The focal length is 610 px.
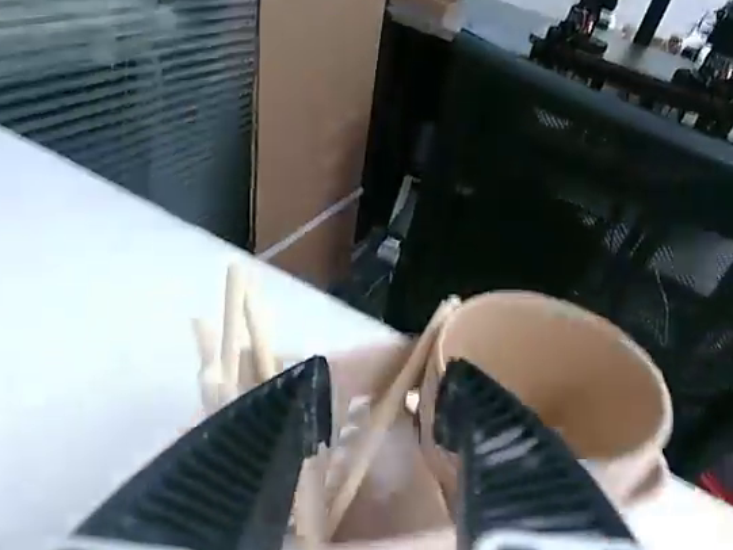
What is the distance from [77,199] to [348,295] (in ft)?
3.968

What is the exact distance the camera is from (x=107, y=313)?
1.335ft

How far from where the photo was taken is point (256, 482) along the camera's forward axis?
9.3cm

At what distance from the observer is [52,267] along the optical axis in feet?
1.395

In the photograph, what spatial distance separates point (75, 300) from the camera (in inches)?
16.08

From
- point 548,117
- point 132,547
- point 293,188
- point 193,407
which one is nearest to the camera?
point 132,547

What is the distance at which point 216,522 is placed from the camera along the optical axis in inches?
3.33

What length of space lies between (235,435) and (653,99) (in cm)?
116.8

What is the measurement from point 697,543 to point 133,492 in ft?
1.300

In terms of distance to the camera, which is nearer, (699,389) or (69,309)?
(69,309)

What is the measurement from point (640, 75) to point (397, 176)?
829 mm

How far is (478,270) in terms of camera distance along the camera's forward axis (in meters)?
0.694

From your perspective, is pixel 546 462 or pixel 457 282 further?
pixel 457 282

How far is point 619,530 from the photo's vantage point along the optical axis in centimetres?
8.4

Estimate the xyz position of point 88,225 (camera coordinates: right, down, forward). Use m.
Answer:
(-0.214, -0.038, 0.471)

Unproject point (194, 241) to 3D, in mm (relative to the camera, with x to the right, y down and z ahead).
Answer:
(-137, -27, 487)

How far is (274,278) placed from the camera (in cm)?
47.8

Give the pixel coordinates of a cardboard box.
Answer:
(315, 100)
